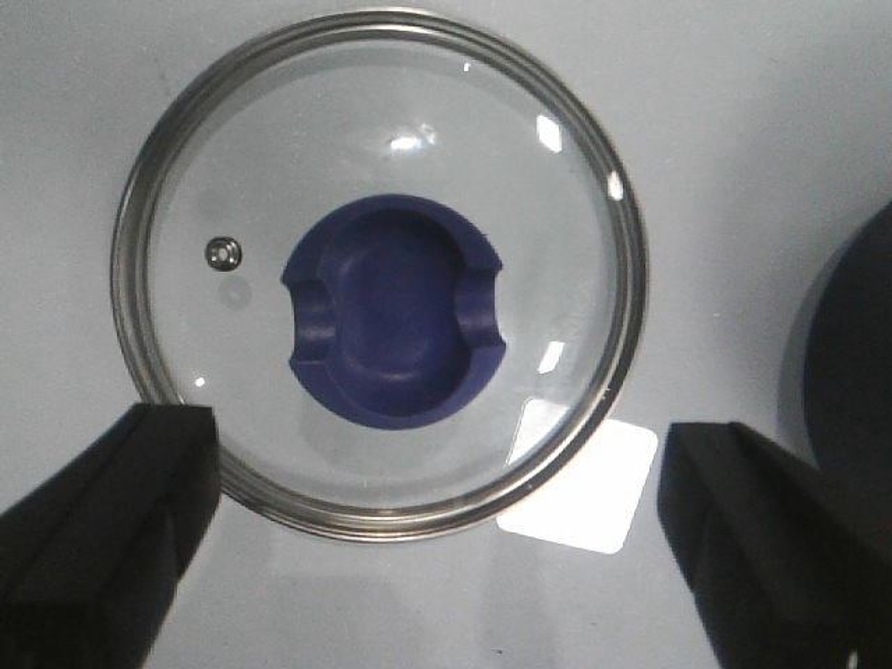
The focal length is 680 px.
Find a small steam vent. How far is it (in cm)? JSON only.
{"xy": [220, 252], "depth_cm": 20.3}
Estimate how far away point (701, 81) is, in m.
0.236
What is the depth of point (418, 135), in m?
0.228
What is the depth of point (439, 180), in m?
0.230
